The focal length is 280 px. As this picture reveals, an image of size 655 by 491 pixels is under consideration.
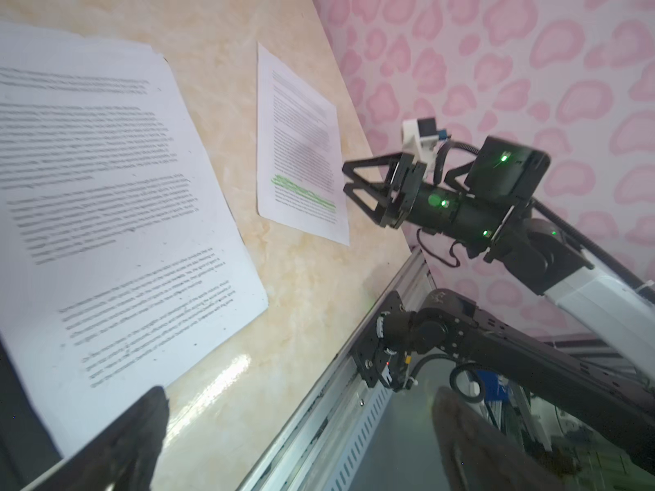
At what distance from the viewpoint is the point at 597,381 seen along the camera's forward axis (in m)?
0.35

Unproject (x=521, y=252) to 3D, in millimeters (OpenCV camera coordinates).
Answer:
(214, 7, 332)

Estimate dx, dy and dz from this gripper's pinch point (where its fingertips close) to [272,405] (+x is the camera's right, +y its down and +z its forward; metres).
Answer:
(-0.054, 0.120, 0.216)

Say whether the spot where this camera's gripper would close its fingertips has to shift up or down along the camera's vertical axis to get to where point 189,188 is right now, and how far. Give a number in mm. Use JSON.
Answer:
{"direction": "up", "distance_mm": 110}

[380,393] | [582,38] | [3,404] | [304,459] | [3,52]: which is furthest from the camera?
[582,38]

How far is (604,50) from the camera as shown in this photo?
517 millimetres

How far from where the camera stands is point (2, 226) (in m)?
0.17

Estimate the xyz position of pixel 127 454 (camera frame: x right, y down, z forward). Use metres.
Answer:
(-0.054, 0.053, 0.068)

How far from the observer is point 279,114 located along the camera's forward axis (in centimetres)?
45.3

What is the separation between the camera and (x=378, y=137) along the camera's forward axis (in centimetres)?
73.6

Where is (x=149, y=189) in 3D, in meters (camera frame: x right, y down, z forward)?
(-0.177, -0.053, 0.255)

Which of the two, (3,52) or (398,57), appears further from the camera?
(398,57)

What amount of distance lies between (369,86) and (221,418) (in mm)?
724

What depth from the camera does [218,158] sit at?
1.097 ft

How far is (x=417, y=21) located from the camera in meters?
0.62

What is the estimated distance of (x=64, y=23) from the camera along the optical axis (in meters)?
0.23

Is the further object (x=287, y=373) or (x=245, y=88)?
(x=245, y=88)

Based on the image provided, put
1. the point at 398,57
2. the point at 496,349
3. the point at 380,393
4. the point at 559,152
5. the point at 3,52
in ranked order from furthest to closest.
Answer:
the point at 398,57
the point at 559,152
the point at 380,393
the point at 496,349
the point at 3,52

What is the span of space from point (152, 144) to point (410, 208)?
1.017 ft

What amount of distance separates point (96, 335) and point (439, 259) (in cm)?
73.6

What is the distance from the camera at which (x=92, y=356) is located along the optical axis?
0.19m

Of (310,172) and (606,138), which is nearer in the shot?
(310,172)

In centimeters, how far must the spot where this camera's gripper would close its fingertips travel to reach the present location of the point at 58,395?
20.0

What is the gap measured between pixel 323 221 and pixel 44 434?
389 millimetres

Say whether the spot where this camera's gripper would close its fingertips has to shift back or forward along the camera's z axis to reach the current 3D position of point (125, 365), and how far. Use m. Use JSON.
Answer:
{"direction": "forward", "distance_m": 0.114}

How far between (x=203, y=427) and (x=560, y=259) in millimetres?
400

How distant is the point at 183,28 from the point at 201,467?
1.556 ft
